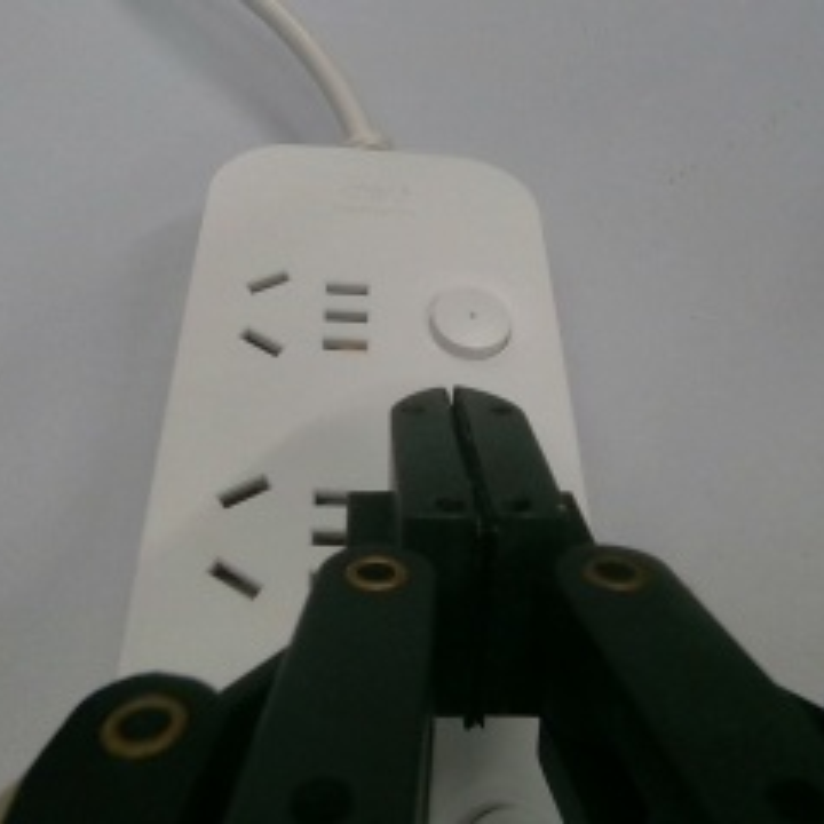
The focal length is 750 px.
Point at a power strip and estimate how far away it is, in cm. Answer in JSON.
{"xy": [372, 286], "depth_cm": 13.7}
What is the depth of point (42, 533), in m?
0.137
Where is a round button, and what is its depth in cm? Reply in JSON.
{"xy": [468, 310], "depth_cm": 13.3}
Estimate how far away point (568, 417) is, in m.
0.126
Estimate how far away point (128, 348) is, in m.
0.161
